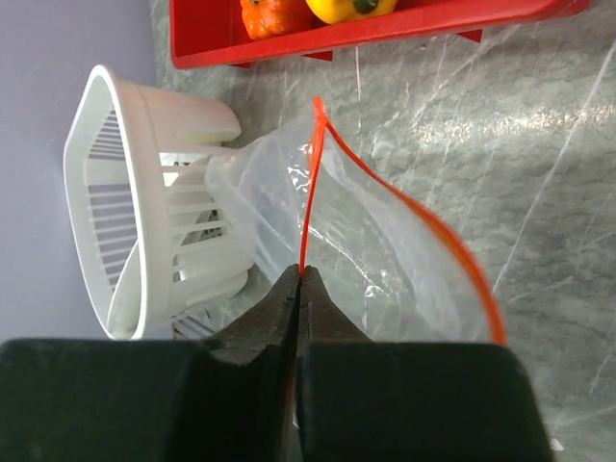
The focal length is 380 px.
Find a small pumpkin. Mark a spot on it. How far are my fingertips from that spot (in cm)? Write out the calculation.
Where the fingertips would meet: pixel (302, 276), depth ≈ 14.9 cm
Small pumpkin: pixel (268, 18), depth ≈ 34.9 cm
Ahead = object depth - fingertip depth = 34.9 - 14.9 = 20.0 cm
Right of the fingertips ≈ -3.9 cm
Down from the fingertips ≈ -21.4 cm
Total distance = √(ahead² + right² + down²) = √(20.0² + (-3.9)² + (-21.4)²) = 29.5 cm
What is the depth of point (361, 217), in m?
0.37
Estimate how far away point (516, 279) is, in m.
0.27
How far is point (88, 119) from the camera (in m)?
0.53
